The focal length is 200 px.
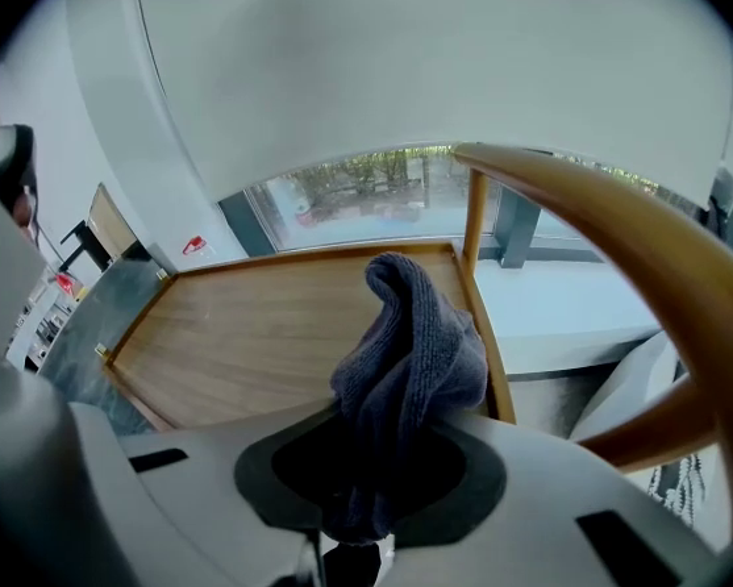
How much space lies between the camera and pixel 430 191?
0.658 metres

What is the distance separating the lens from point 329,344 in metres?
0.191

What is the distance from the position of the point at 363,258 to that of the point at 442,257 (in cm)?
11.0

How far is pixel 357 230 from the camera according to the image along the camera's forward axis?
0.816 m

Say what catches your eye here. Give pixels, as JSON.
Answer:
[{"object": "window", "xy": [382, 184]}]

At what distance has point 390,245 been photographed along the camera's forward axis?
272 mm

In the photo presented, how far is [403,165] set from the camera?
613 mm

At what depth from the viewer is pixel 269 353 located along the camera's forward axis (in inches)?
7.80

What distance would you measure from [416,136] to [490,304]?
0.462 meters

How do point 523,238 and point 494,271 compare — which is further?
point 494,271

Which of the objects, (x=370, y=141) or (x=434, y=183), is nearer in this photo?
(x=370, y=141)

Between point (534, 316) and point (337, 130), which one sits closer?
point (337, 130)

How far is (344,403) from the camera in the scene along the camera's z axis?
8.4 cm

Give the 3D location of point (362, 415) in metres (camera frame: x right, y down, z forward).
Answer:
(-0.002, 0.056, 0.082)

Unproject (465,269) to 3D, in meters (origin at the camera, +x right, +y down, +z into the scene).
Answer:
(0.113, -0.029, 0.211)

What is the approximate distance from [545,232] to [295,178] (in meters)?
0.944

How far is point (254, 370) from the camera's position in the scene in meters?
0.186

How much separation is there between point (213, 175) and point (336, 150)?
1.274 ft
